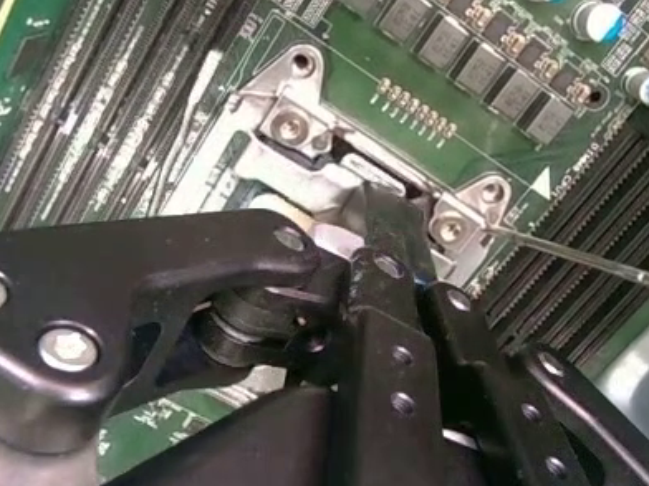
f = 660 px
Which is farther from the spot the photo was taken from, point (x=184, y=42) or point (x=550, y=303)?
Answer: point (x=550, y=303)
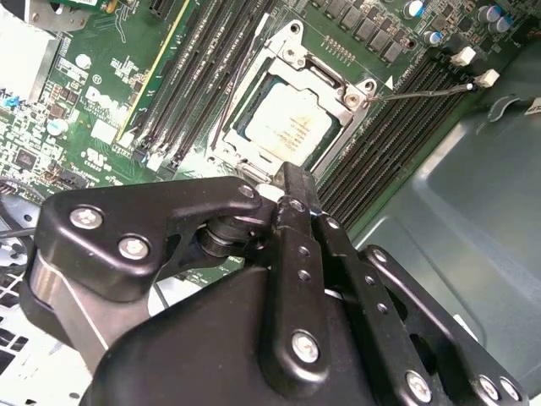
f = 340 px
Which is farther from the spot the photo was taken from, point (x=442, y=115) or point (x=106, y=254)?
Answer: point (x=442, y=115)
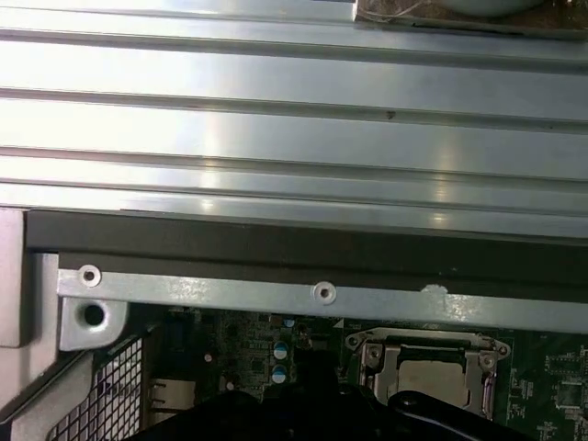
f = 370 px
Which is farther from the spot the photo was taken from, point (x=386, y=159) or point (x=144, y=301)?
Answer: point (x=386, y=159)
